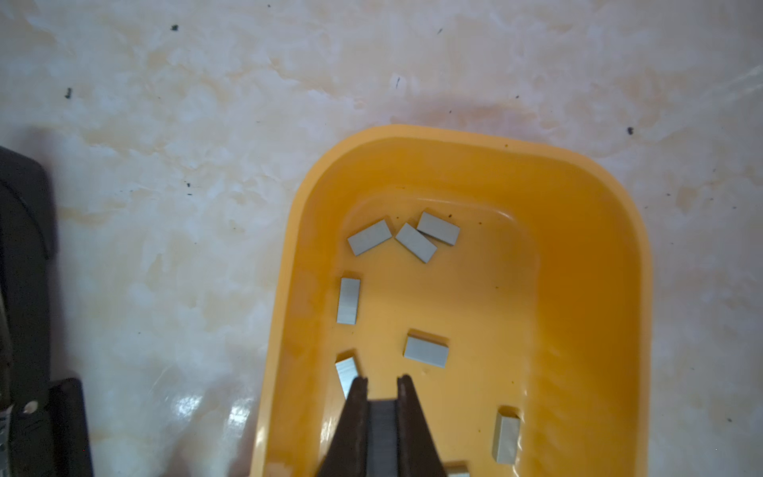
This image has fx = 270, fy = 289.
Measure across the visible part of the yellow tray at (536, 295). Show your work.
Actual size ≈ 16.8 cm
Edge pixels: (275, 299), (650, 309)
Size in the image = sqrt((650 - 275)^2 + (309 - 299)^2) = 375 px
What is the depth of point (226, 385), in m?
0.174
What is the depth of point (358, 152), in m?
0.124
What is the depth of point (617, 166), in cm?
19.2
